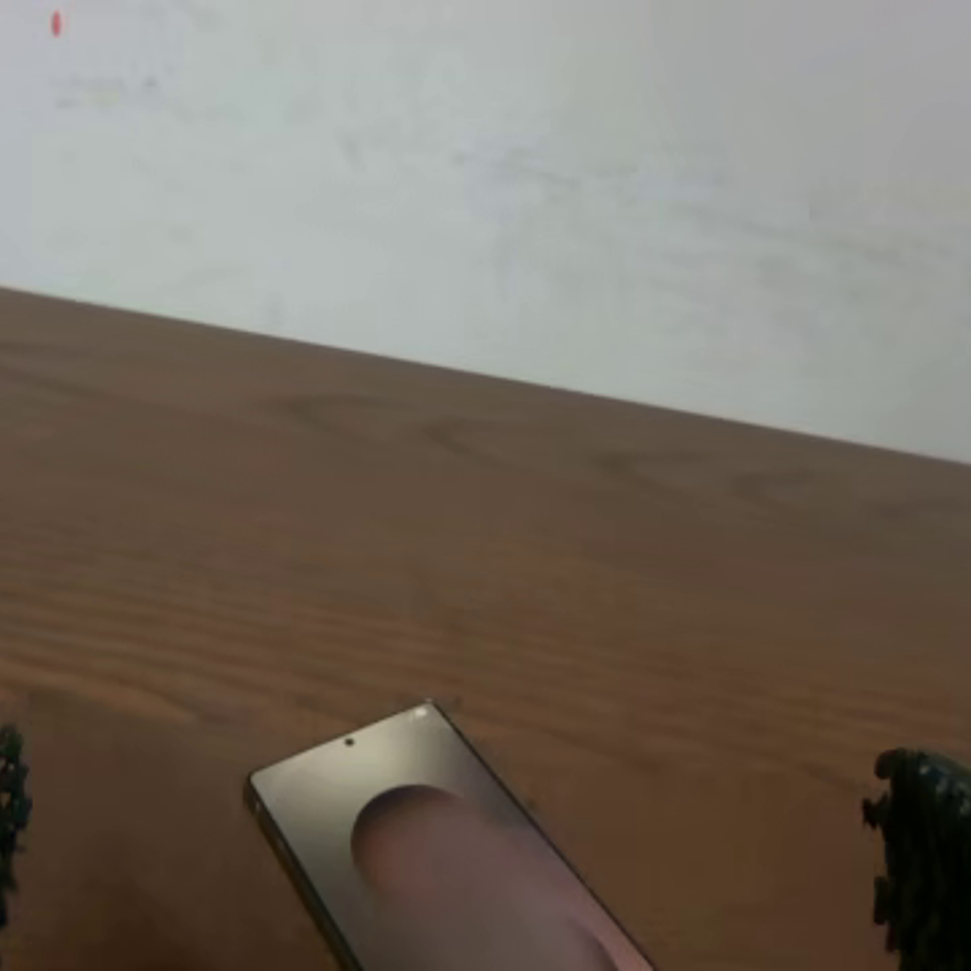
What's the lateral misalignment of the phone at (438,880) relative to the jaws?
Answer: 0.9 centimeters to the left
Forward distance along the gripper's pointing direction, fingertips to the phone at (438,880)?
Answer: 11.5 centimeters
What's the image-vertical offset of the phone at (438,880) from the gripper's line in the wrist camera?
Answer: 15.1 centimeters down
